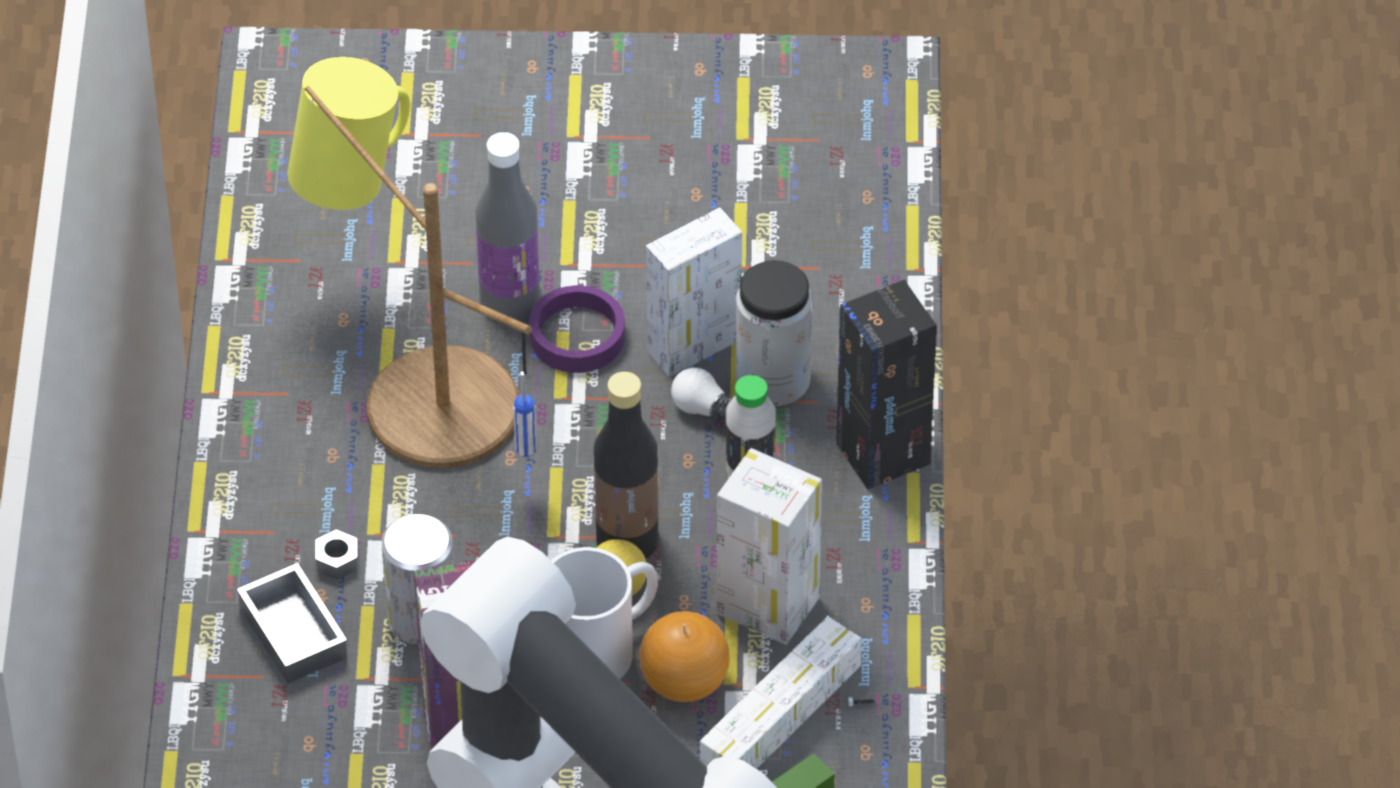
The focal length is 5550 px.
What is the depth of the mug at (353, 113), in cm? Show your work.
Physical size: about 14.4 cm
Endpoints: (337, 209), (362, 60)
Size in the image = sqrt((362 - 337)^2 + (209 - 60)^2) = 151 px
Distance from the camera = focal length * physical size / size in the image = 5550 * 14.4 / 151 = 529.3 cm
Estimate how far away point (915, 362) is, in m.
5.221
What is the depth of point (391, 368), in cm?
541.5
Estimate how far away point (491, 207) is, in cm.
535.4
